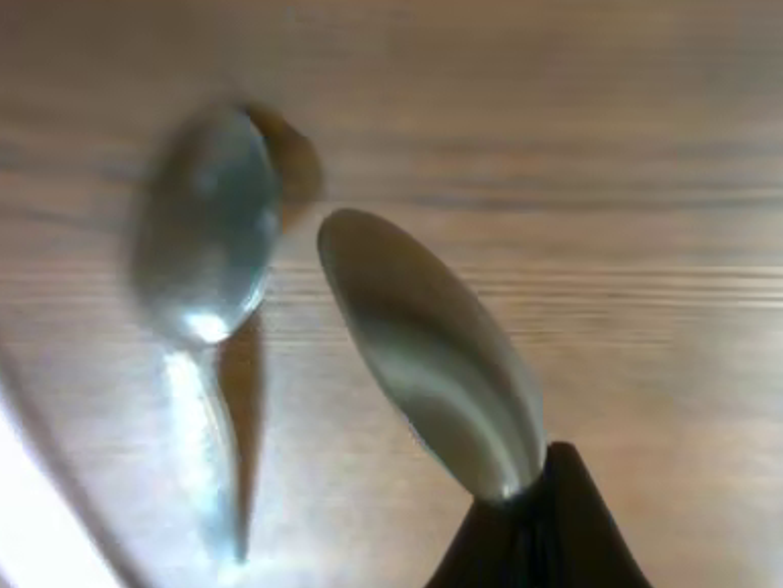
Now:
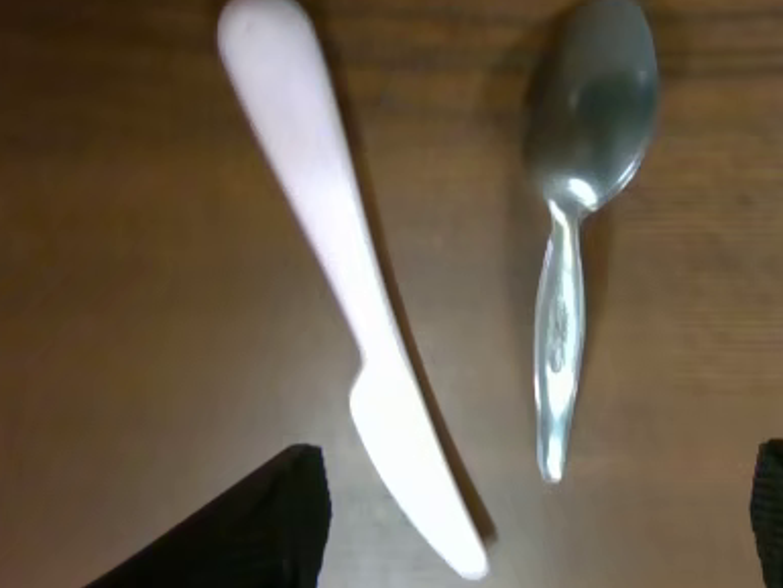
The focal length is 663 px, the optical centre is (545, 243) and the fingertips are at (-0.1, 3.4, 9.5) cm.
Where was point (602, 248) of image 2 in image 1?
[253, 361]
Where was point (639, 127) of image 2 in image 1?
[260, 251]
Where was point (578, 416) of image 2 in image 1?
[247, 519]
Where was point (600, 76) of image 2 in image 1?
[216, 201]
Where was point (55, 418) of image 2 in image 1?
out of view
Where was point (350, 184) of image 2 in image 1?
out of view
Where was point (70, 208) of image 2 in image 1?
out of view
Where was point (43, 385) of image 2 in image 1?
out of view
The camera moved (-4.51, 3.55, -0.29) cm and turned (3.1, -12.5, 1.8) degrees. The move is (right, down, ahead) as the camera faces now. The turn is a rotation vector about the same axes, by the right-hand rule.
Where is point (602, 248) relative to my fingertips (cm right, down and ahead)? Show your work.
In image 1: (253, 361)
Lens distortion: small
Corrected for the turn = (253, 361) rotated by (-3.1, 12.5, -1.8) degrees = (415, 396)
Shift in x = 415 - 602 = -187 px
Pixels from centre = 415 - 545 = -130 px
Depth = (focal length * move right - pixels from centre * move ahead) / shift = (663 * (-4.51) - (-130) * (-0.29)) / (-187) = (-2990.13 - 37.7) / (-187) = -3027.83 / (-187) = 16.2 cm
Right of the camera = (x - centre x) * depth / focal length = (602 - 545) * 16.2 / 663 = 1.4 cm
Down from the camera = (y - centre y) * depth / focal length = (248 - 243) * 16.2 / 663 = 0.1 cm
From the fingertips = (right, down, depth) - fingertips = (1.4, 0.1, 16.2) - (-0.1, 3.4, 9.5) = (1.5, -3.3, 6.7) cm
Is that point where the fingertips would close? no
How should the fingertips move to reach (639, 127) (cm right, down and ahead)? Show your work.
In image 1: (260, 251)
Lens distortion: small
Corrected for the turn = (260, 251) rotated by (-3.1, 12.5, -1.8) degrees = (419, 292)
Shift in x = 419 - 639 = -220 px
Pixels from centre = 419 - 545 = -126 px
Depth = (focal length * move right - pixels from centre * move ahead) / shift = (663 * (-4.51) - (-126) * (-0.29)) / (-220) = (-2990.13 - 36.54) / (-220) = -3026.67 / (-220) = 13.8 cm
Right of the camera = (x - centre x) * depth / focal length = (639 - 545) * 13.8 / 663 = 2.0 cm
Down from the camera = (y - centre y) * depth / focal length = (127 - 243) * 13.8 / 663 = -2.4 cm
From the fingertips = (right, down, depth) - fingertips = (2.0, -2.4, 13.8) - (-0.1, 3.4, 9.5) = (2.1, -5.8, 4.3) cm
Is that point where the fingertips would close? no
